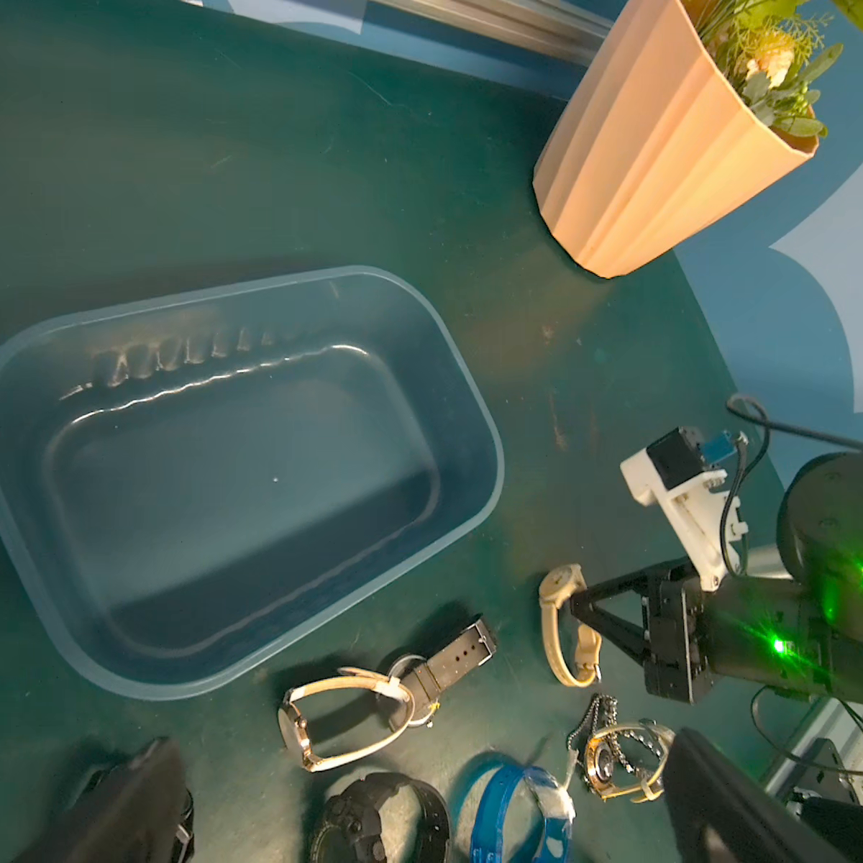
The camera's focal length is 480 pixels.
> In which direction, rightward or leftward from the camera, would a sideways sweep of the black watch at 349,828 bring it into contact with the beige watch at 564,580?
Rightward
> Which side of the black watch at 349,828, left or right in the camera view, faces away from the beige watch at 564,580?
Left
